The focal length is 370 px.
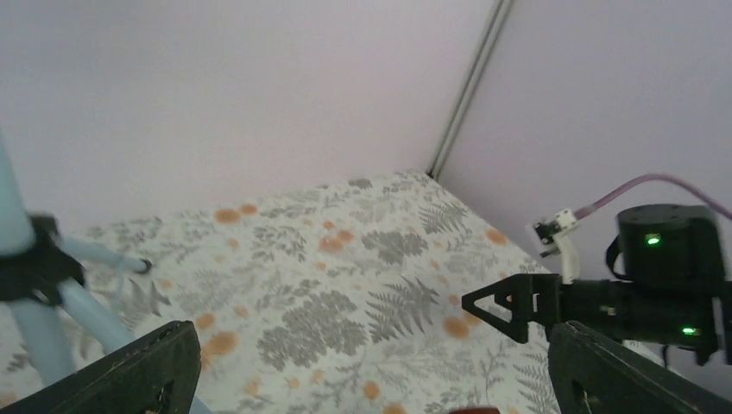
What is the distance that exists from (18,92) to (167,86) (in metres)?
0.15

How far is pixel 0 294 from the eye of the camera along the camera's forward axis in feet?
0.60

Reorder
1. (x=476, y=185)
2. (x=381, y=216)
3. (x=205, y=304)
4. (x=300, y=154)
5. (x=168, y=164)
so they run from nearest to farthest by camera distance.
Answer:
(x=205, y=304) → (x=168, y=164) → (x=300, y=154) → (x=381, y=216) → (x=476, y=185)

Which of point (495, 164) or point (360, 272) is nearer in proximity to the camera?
point (360, 272)

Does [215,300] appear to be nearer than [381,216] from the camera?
Yes

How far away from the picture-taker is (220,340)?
1.468ft

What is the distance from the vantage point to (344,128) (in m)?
0.71

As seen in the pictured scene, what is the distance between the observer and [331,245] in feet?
2.09

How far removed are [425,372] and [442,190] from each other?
1.605 feet

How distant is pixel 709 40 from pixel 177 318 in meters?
0.84

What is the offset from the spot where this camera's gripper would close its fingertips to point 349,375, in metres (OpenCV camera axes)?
(-0.024, 0.173, 0.359)

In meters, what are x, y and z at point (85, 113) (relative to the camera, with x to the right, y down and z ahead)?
(-0.340, -0.111, 0.445)

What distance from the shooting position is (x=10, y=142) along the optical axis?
0.42 meters

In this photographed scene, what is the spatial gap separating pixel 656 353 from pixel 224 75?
2.669 feet

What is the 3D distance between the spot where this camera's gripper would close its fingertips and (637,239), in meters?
0.32

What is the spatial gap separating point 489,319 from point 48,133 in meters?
0.55

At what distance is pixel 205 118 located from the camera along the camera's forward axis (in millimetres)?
538

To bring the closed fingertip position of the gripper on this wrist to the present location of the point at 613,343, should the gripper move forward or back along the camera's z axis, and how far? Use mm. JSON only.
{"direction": "back", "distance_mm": 19}

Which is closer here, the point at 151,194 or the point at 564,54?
the point at 151,194

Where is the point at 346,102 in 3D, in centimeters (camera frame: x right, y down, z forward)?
(-3.8, -18.8, 67.9)

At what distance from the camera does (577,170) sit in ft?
2.35

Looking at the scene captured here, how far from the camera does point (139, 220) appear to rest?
1.870ft

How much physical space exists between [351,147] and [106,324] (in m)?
0.60

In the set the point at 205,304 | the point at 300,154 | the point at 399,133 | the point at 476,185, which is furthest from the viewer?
the point at 476,185

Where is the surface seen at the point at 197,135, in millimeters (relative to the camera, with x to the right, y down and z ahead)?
(-250, -103, 545)

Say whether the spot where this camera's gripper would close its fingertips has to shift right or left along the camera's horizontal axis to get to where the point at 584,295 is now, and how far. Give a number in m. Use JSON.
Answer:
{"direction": "right", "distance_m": 0.212}

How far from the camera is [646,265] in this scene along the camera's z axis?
1.043 feet
